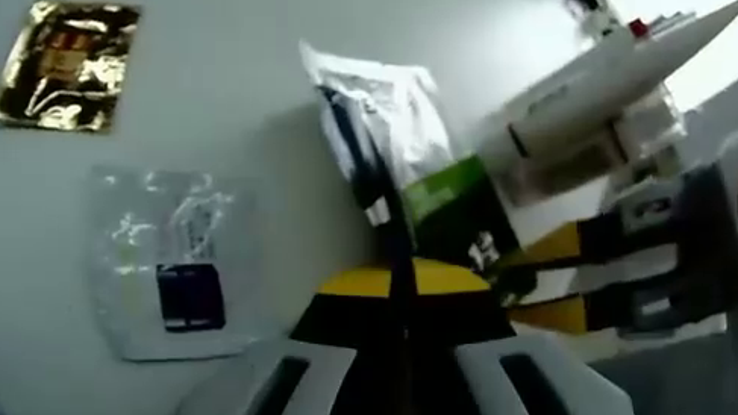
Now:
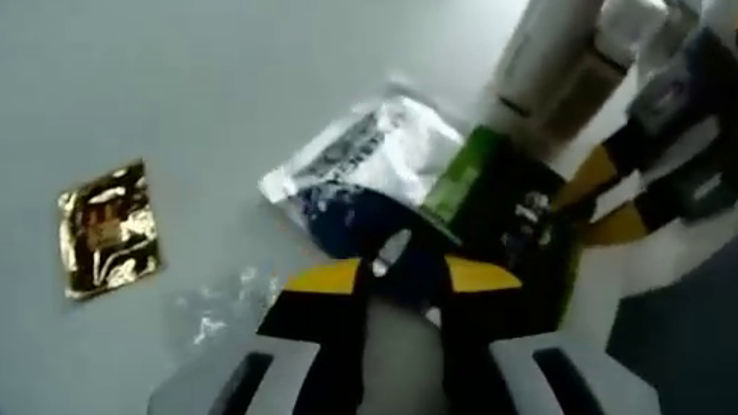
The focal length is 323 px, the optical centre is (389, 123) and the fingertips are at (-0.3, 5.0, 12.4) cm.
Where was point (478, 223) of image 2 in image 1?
[433, 246]
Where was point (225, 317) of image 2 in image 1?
[155, 219]
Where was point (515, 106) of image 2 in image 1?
[520, 143]
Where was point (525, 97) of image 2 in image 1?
[534, 139]
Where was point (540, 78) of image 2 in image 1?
[556, 130]
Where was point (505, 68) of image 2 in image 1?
[528, 104]
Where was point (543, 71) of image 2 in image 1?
[561, 126]
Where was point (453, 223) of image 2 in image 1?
[419, 228]
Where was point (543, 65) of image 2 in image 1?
[564, 121]
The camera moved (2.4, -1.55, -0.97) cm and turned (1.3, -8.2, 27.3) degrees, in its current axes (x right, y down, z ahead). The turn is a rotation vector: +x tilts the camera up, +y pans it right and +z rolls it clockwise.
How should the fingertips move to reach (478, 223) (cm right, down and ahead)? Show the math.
In image 1: (433, 246)
Lens distortion: small
Without the rotation = (433, 246) rotated by (-1.3, 8.2, -27.3) degrees = (537, 213)
Shift in x = 537 - 478 = 59 px
Pixels from centre = 537 - 389 = 148 px
Depth = (focal length * move right - pixels from centre * move ahead) / shift = (323 * 2.4 - 148 * (-0.97)) / 59 = (775.2 - (-143.56)) / 59 = 918.76 / 59 = 15.6 cm
Right of the camera ~ 4.5 cm
Down from the camera ~ 5.2 cm
From the fingertips = (right, down, depth) - fingertips = (4.5, 5.2, 15.6) - (-0.3, 5.0, 12.4) = (4.8, 0.2, 3.2) cm
Between the fingers? no
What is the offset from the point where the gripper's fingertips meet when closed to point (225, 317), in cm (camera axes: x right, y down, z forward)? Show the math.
In image 1: (155, 219)
Lens distortion: too large to triangulate
Estimated depth ~ 10.0 cm
Right of the camera ~ -6.6 cm
Down from the camera ~ 7.8 cm
From the fingertips = (right, down, depth) - fingertips = (-6.6, 7.8, 10.0) - (-0.3, 5.0, 12.4) = (-6.3, 2.8, -2.4) cm
Between the fingers? no
